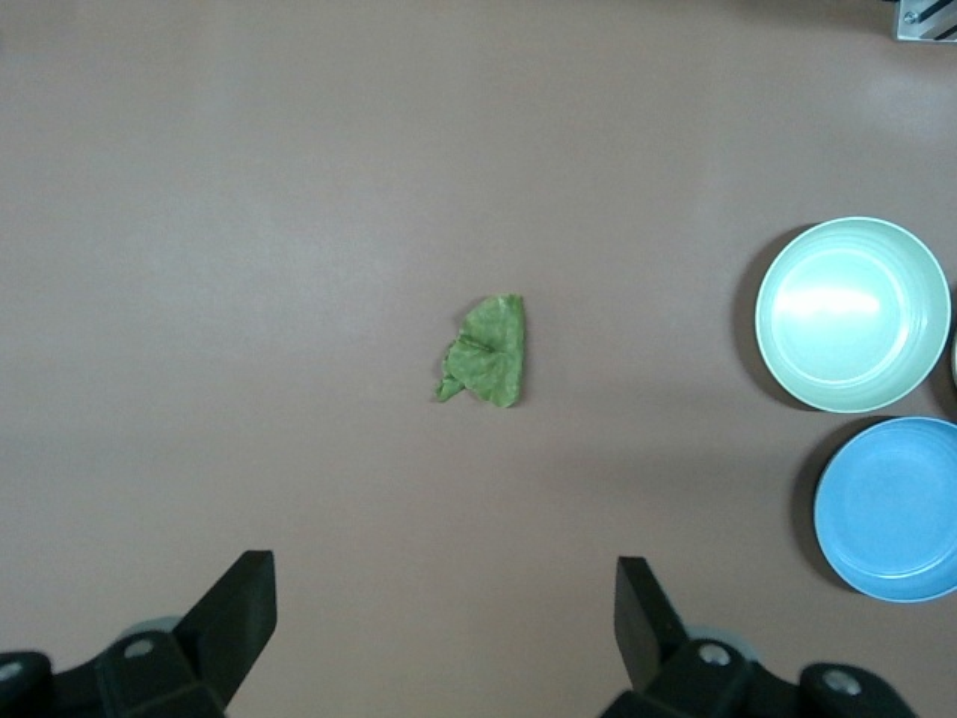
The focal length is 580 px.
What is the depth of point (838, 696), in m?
0.093
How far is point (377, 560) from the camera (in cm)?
62.2
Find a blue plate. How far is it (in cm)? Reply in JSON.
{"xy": [885, 501], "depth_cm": 61.4}
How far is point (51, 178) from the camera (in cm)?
59.7
